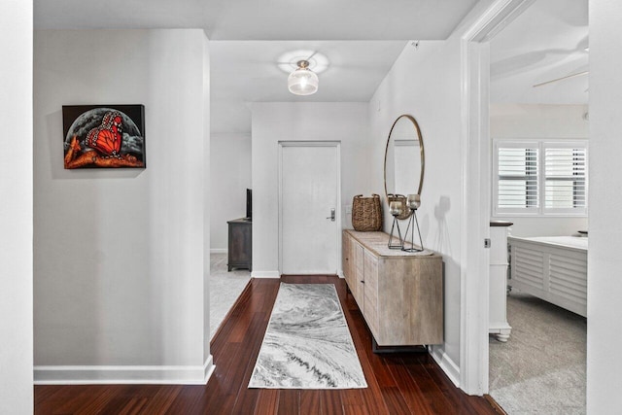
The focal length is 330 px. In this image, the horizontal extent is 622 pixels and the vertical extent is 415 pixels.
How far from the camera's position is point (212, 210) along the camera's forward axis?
23.1ft

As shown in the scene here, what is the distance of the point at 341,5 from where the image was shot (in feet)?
6.10

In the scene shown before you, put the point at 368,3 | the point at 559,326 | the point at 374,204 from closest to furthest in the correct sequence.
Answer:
1. the point at 368,3
2. the point at 559,326
3. the point at 374,204

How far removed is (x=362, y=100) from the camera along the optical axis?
462 cm

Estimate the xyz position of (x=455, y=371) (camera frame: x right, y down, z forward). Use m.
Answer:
(0.90, 1.02, 2.04)

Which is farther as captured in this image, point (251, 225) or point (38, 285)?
point (251, 225)

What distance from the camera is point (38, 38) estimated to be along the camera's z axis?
2.10m

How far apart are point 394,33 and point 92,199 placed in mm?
2266

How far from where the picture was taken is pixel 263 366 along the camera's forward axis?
223cm

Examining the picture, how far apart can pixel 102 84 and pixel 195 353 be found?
184cm

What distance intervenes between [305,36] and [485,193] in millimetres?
1564

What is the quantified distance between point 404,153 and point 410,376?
1.86 m

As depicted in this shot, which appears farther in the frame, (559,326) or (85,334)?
(559,326)

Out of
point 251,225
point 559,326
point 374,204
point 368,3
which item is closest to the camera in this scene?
point 368,3

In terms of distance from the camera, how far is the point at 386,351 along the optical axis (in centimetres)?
242

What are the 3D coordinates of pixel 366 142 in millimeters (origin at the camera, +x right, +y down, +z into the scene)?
(811, -945, 4742)

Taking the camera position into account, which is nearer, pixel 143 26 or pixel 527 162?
pixel 143 26

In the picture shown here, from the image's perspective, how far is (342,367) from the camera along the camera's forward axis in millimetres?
2203

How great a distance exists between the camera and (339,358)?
91.8 inches

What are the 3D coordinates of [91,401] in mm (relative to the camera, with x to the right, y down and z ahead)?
(-1267, 1124, 1891)

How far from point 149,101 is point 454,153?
199 centimetres

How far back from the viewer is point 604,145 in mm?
965

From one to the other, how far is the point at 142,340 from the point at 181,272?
1.65 ft
